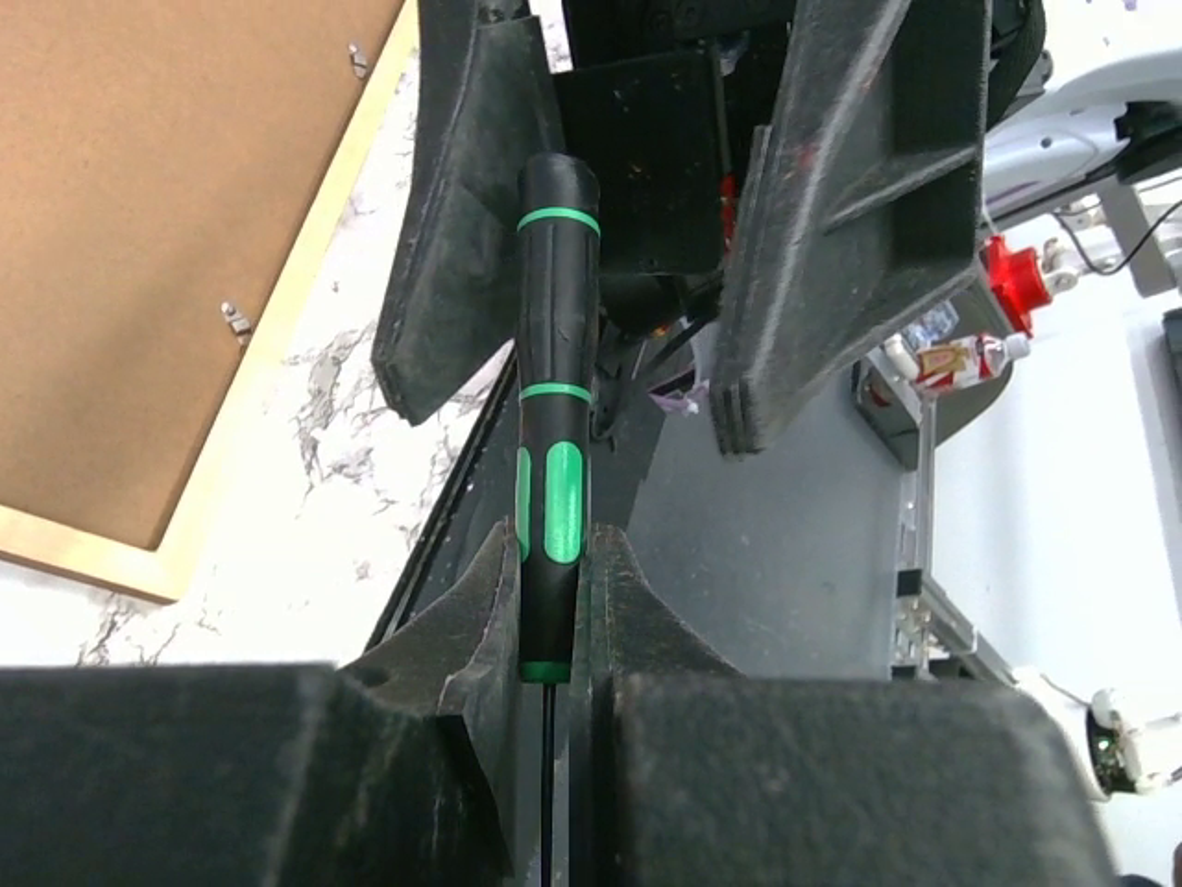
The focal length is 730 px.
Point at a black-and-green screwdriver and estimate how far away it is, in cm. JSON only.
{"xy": [560, 189], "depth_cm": 14.1}
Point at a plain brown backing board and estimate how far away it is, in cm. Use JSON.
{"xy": [170, 130], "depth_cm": 33.5}
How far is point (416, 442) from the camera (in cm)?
39.7
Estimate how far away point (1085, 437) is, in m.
1.99
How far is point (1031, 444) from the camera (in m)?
2.02
